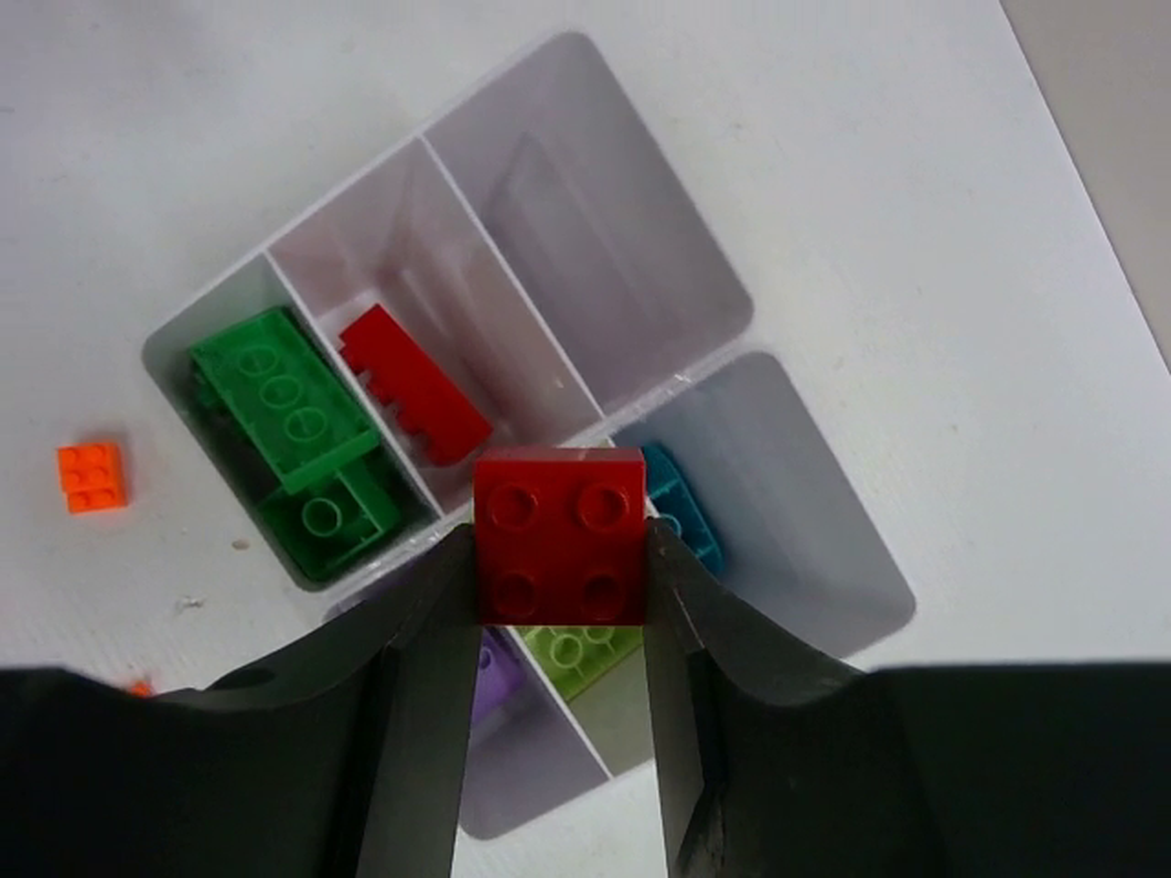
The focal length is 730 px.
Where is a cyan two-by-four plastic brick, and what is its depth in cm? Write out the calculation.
Position in the image: (668, 492)
Endpoints: (643, 449), (717, 573)
Size in pixels = √((717 − 643)² + (573 − 449)²) = 144 px
Real size ≈ 5.8 cm
Distance = focal length × real size / size in pixels = 730 × 5.8 / 144 = 29.4 cm
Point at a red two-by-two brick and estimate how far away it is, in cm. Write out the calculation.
Position in the image: (558, 511)
Endpoints: (476, 536), (644, 536)
Size in pixels = 644 − 476 = 168 px
Real size ≈ 3.1 cm
Distance = focal length × real size / size in pixels = 730 × 3.1 / 168 = 13.5 cm
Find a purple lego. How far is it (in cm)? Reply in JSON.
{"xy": [498, 677], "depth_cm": 26.0}
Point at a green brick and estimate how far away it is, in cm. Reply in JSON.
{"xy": [258, 370], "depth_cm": 23.4}
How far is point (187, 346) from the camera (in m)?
0.229
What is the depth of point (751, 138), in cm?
35.5
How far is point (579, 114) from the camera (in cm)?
20.9
